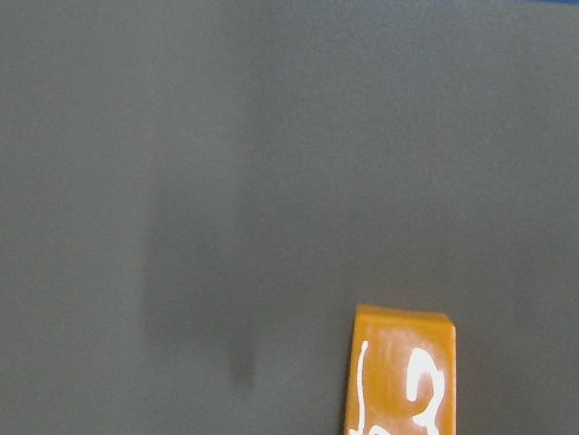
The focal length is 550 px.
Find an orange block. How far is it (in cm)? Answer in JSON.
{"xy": [402, 374], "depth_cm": 15.9}
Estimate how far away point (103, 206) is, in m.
0.191
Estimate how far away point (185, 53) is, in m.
0.195
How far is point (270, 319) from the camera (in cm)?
18.8
